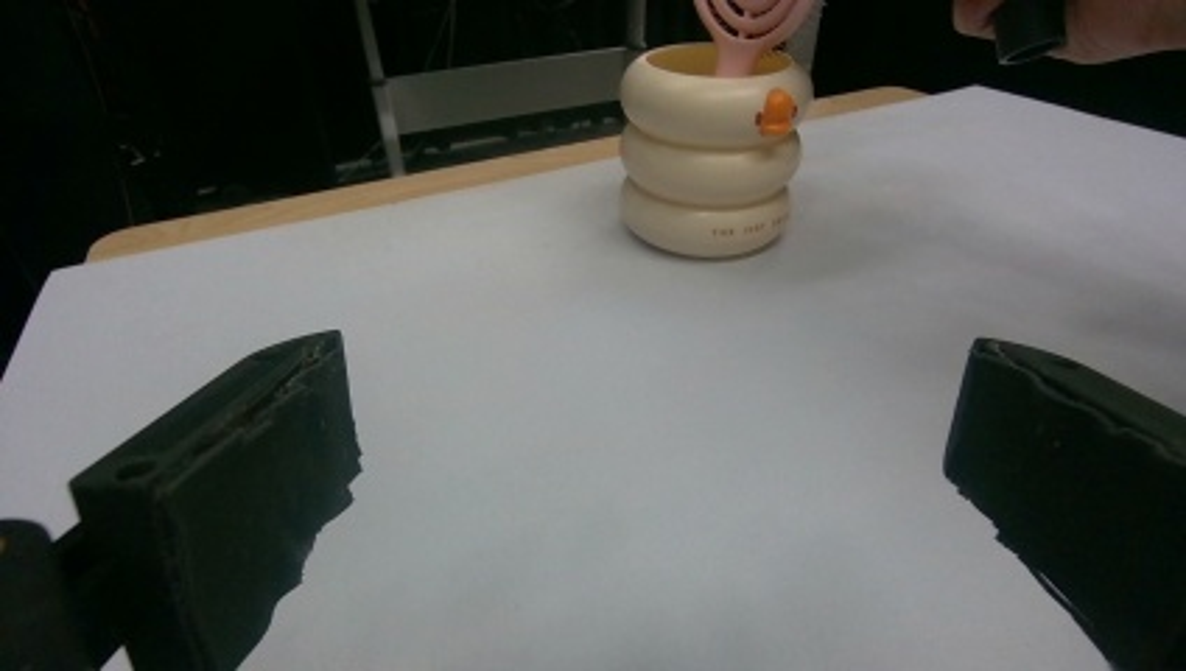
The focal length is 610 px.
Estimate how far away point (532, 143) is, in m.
2.059
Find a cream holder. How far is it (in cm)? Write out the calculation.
Pixel: (709, 138)
Endpoints: (622, 149), (798, 149)
Span in pixels = 798 - 622 = 176 px
Actual span: about 9.5 cm
Distance from the camera = focal length * actual span / span in pixels = 610 * 9.5 / 176 = 32.9 cm
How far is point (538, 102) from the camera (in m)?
1.815
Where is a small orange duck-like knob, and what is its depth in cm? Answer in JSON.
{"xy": [779, 110], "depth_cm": 29.8}
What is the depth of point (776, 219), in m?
0.347
